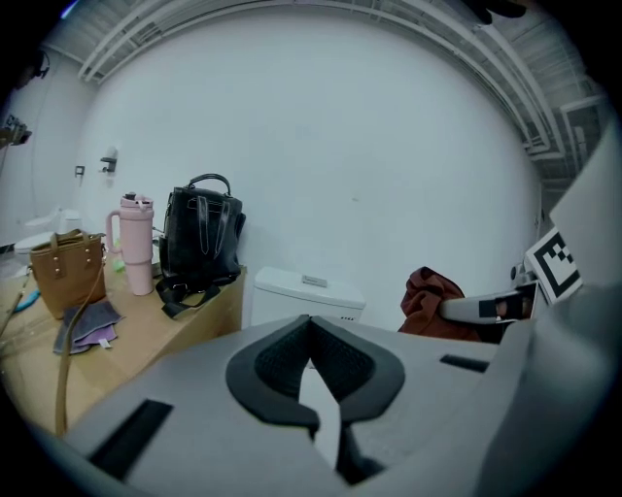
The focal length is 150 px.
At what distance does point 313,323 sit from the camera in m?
0.10

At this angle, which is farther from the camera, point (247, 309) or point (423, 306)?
point (247, 309)

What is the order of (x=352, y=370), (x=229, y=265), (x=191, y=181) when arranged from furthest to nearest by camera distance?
1. (x=229, y=265)
2. (x=191, y=181)
3. (x=352, y=370)

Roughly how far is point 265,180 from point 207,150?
346mm

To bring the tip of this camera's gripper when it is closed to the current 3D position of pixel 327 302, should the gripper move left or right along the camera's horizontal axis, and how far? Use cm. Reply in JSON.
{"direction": "right", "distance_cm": 4.3}

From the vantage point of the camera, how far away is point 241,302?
61.0cm

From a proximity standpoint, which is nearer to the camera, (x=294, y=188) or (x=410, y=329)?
(x=410, y=329)

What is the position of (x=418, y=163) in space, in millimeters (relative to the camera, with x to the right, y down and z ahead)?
(517, -398, 549)

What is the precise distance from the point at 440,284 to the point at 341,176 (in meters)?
0.54

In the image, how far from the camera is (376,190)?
574 mm

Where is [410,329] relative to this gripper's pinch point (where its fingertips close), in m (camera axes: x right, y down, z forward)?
(0.130, 0.060, 0.052)

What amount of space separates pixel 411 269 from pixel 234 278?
30.77 inches

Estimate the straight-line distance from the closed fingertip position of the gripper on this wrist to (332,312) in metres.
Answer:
0.35

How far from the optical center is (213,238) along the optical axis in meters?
0.40

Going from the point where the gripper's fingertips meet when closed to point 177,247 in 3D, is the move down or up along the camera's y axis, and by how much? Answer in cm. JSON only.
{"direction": "up", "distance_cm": 5.3}

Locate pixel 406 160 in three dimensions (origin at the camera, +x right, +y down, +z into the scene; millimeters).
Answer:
(448, -400, 549)

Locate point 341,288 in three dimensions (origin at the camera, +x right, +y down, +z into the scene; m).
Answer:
(0.108, 0.144, 0.484)

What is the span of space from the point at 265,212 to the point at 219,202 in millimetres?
202

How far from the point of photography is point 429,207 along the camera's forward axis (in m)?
0.58

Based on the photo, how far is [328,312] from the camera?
0.42 meters

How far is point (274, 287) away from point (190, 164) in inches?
28.18

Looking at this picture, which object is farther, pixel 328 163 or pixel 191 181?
pixel 328 163

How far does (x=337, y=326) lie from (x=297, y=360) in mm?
37

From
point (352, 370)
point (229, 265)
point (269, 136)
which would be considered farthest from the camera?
point (269, 136)

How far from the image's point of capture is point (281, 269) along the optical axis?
626 mm

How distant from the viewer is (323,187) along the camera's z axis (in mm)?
572

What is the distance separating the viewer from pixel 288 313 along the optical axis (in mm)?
425
